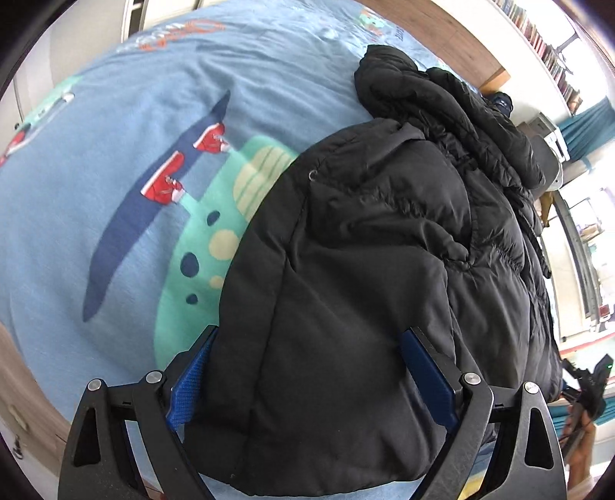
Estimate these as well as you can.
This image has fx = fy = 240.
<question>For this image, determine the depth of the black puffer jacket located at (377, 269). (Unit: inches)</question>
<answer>About 4.9 in.</answer>
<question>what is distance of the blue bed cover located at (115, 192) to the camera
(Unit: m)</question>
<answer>About 0.111 m.</answer>
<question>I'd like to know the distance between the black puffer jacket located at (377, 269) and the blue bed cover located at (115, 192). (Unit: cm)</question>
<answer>About 17.5 cm.</answer>
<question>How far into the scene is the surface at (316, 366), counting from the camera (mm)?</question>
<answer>About 95 mm.</answer>
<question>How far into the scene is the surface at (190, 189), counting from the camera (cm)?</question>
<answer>About 13.8 cm.</answer>
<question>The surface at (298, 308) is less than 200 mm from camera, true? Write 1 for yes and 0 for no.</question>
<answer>1</answer>
